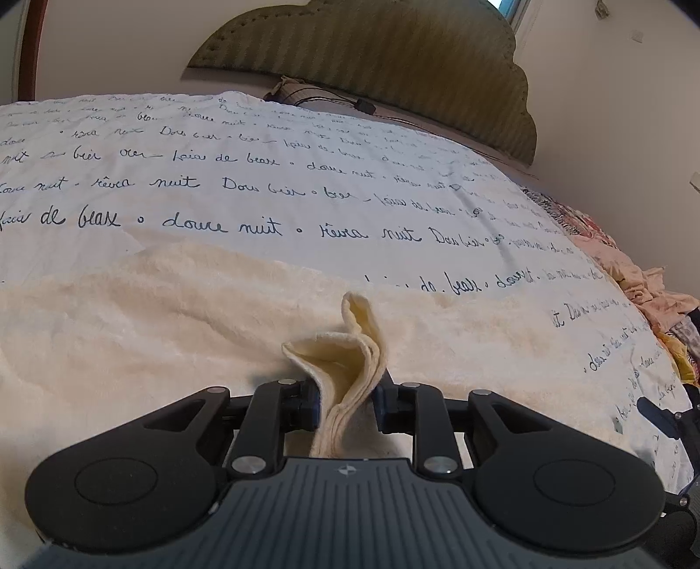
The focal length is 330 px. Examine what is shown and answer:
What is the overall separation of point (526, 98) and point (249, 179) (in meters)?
1.98

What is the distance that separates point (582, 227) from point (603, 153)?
3.469ft

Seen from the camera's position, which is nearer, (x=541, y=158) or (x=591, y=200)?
(x=591, y=200)

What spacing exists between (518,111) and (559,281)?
173.0 centimetres

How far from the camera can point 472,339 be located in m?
0.21

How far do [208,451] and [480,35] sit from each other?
72.09 inches

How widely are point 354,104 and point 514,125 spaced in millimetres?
1200

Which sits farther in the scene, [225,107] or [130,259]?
[225,107]

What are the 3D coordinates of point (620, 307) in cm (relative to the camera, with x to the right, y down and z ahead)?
(49.4, 2.5, 44.5)

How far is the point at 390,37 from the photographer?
107.4cm

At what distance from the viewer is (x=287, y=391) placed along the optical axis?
102 mm

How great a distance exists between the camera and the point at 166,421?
0.08 meters

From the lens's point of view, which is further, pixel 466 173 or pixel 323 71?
pixel 323 71

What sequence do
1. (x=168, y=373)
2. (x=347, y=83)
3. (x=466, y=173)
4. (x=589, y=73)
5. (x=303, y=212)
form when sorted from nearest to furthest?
(x=168, y=373), (x=303, y=212), (x=466, y=173), (x=347, y=83), (x=589, y=73)

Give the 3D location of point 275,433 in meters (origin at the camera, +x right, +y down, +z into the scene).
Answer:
(-0.018, 0.034, 0.073)

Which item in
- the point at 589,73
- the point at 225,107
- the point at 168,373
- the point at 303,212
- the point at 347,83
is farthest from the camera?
the point at 589,73

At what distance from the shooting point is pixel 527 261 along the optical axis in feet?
1.25

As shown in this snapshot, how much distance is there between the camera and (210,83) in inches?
39.97

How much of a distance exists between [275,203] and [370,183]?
0.472 ft

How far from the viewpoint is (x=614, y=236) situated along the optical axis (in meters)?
1.45

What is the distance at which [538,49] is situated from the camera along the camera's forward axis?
1.27 meters

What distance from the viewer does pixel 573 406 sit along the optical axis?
0.20m

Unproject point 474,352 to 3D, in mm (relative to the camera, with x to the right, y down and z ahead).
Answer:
(83, 40, 205)
